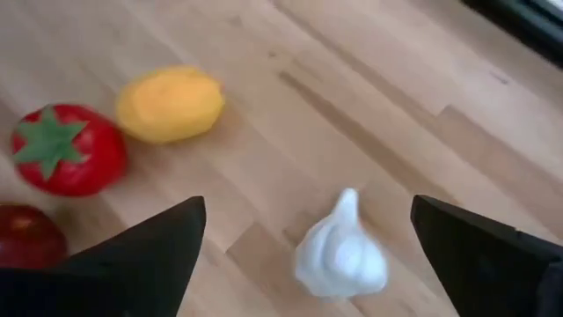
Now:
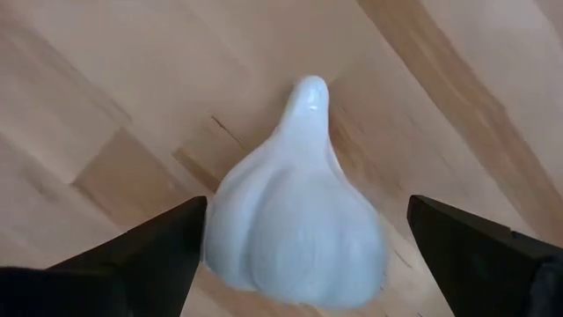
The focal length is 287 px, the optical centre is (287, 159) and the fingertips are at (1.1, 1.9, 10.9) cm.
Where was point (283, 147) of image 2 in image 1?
[335, 217]
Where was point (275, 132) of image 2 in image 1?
[331, 212]
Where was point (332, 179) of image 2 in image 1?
[357, 230]
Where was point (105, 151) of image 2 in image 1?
[246, 232]
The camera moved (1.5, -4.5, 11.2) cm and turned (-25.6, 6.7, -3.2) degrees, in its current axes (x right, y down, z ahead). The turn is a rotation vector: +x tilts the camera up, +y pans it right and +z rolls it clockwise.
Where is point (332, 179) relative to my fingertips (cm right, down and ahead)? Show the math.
In image 1: (357, 230)
Lens distortion: small
Corrected for the turn = (357, 230) rotated by (25.6, -6.7, 3.2) degrees = (321, 102)
Parallax in y = 102 - 179 = -77 px
Pixels from centre = 102 - 159 = -57 px
Depth = (focal length * move down - pixels from centre * move ahead) / parallax = (287 * (-4.5) - (-57) * 11.2) / (-77) = (-1291.5 - (-638.4)) / (-77) = -653.1 / (-77) = 8.5 cm
Right of the camera = (x - centre x) * depth / focal length = (332 - 287) * 8.5 / 287 = 1.3 cm
Down from the camera = (y - centre y) * depth / focal length = (179 - 159) * 8.5 / 287 = 0.6 cm
From the fingertips = (right, down, depth) - fingertips = (1.3, 0.6, 8.5) - (1.1, 1.9, 10.9) = (0.2, -1.3, -2.4) cm
Is that point where the fingertips would close? no
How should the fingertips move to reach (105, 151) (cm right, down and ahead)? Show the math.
In image 1: (246, 232)
Lens distortion: small
Corrected for the turn = (246, 232) rotated by (25.6, -6.7, 3.2) degrees = (211, 98)
Parallax in x = 211 - 105 = 106 px
Pixels from centre = 211 - 287 = -76 px
Depth = (focal length * move right - pixels from centre * move ahead) / parallax = (287 * 1.5 - (-76) * 11.2) / 106 = (430.5 - (-851.2)) / 106 = 1281.7 / 106 = 12.1 cm
Right of the camera = (x - centre x) * depth / focal length = (105 - 287) * 12.1 / 287 = -7.7 cm
Down from the camera = (y - centre y) * depth / focal length = (151 - 159) * 12.1 / 287 = -0.3 cm
From the fingertips = (right, down, depth) - fingertips = (-7.7, -0.3, 12.1) - (1.1, 1.9, 10.9) = (-8.8, -2.2, 1.2) cm
Is that point where the fingertips would close? no
